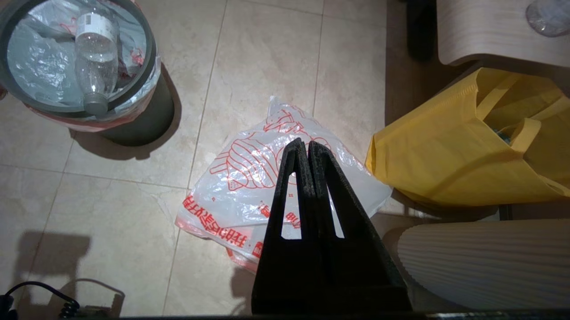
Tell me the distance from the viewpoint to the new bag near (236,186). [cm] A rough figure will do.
64 centimetres.

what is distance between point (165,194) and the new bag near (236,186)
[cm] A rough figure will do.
22 centimetres.

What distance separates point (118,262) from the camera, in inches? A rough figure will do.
26 inches.

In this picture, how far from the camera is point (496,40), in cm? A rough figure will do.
46 centimetres.

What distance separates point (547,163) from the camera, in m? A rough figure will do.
0.58 metres.

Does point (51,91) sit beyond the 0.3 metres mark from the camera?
Yes.

